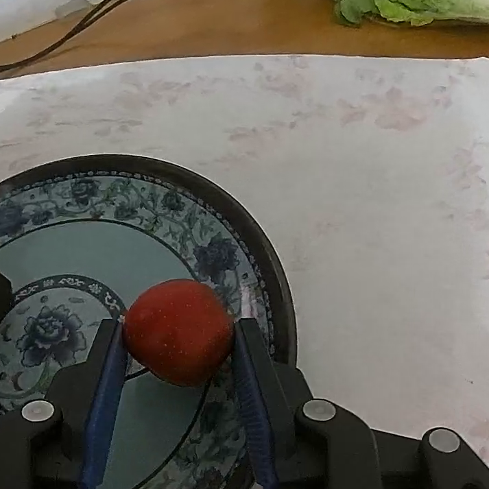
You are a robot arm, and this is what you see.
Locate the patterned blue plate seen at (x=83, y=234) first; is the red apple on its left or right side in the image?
right
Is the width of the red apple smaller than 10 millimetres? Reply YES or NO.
NO.
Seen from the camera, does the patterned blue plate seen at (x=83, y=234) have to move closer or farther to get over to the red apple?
closer
